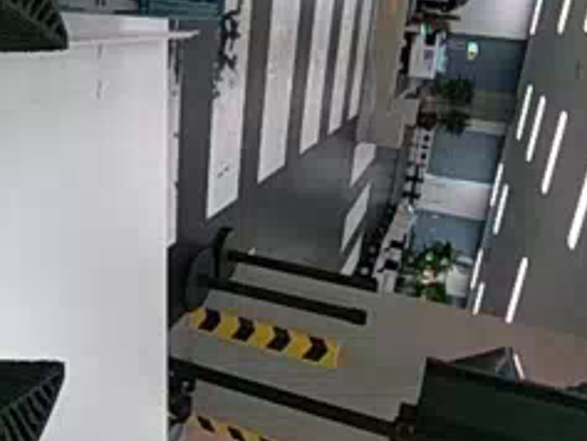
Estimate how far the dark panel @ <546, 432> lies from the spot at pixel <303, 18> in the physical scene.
2.9 m
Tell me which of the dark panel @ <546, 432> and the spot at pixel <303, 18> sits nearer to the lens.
the dark panel @ <546, 432>
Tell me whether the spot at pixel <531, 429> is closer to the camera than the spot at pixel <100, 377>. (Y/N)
N
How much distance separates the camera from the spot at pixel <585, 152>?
6.4 m
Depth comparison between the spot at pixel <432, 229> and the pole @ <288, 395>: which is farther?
the spot at pixel <432, 229>
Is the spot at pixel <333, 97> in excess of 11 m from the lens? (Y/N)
N
